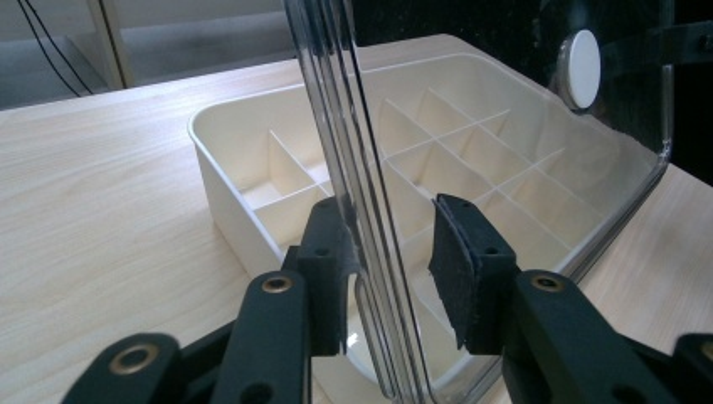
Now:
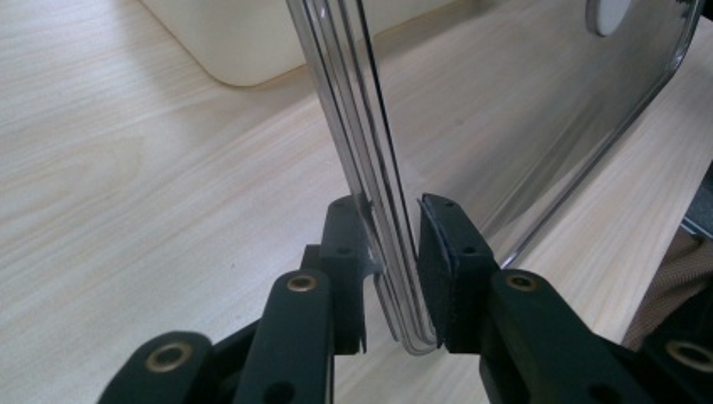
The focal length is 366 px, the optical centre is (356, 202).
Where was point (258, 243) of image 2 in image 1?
out of view
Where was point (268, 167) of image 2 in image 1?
out of view
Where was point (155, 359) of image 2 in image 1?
on the gripper
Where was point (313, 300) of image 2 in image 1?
on the gripper
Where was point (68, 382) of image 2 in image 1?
out of view
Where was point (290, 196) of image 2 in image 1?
out of view
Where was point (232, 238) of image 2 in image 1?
out of view
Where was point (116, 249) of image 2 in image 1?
out of view
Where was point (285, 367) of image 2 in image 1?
on the gripper
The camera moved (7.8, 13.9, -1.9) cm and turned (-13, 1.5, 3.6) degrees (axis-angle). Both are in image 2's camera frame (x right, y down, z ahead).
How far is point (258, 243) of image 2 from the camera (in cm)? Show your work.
Match in image 1: out of view, so can't triangulate
Depth ≈ 18.6 cm
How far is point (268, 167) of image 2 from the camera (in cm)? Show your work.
Match in image 1: out of view, so can't triangulate
Depth ≈ 20.9 cm
